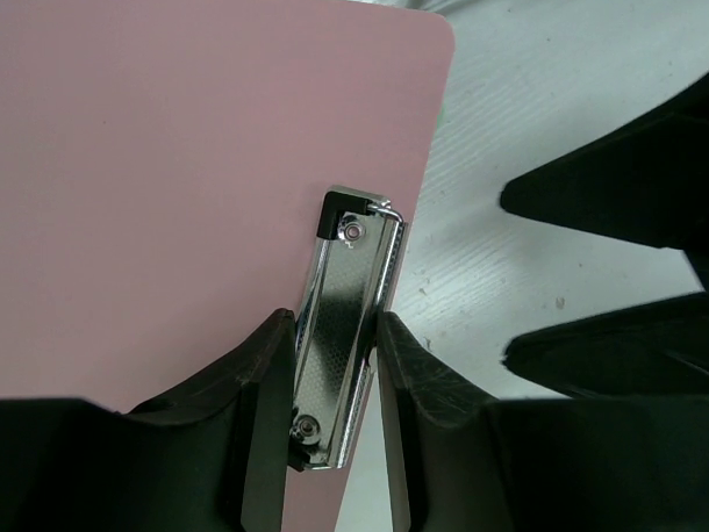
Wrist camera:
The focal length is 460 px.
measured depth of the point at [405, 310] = 11 inches.
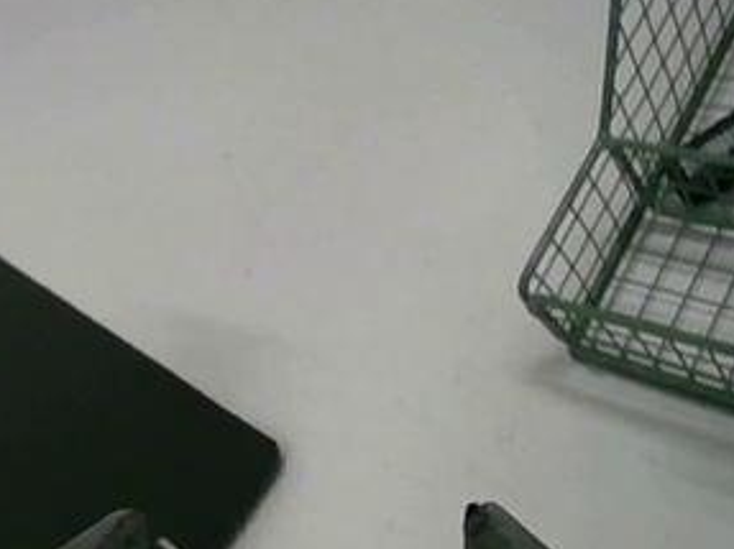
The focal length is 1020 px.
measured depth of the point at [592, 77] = 17 inches.
